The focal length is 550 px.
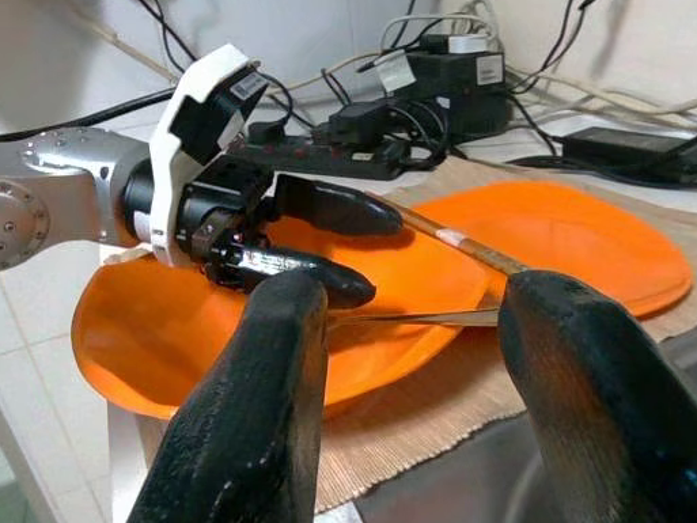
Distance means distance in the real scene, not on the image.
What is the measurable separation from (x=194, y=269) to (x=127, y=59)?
0.534m

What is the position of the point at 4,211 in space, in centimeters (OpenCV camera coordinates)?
(-16.6, -2.5, 26.9)

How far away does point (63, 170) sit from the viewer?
0.284 m

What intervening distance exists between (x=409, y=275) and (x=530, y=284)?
211 mm

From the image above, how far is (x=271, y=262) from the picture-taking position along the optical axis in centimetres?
27.9

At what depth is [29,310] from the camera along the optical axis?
2.755 ft

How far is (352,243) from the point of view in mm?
335

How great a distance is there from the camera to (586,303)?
3.05 inches

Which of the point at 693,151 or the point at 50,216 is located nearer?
the point at 50,216

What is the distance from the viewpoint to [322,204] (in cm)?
32.4

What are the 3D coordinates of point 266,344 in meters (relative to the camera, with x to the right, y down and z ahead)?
(-0.010, 0.011, 0.071)

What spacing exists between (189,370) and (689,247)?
0.326 meters

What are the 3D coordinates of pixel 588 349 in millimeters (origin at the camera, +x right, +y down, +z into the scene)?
(31, 11, 69)

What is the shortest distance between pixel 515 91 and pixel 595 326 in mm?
690

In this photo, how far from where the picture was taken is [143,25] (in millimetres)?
721

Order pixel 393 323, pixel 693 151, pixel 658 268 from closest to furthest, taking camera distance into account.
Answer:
1. pixel 393 323
2. pixel 658 268
3. pixel 693 151

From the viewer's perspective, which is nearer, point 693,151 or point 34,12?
point 693,151

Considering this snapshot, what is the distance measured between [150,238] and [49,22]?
55.8cm

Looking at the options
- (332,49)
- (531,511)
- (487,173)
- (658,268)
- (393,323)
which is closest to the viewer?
(531,511)

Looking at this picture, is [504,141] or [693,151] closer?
[693,151]

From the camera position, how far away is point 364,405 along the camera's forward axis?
0.841 feet

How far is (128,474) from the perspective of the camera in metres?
0.262

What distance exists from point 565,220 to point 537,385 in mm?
356
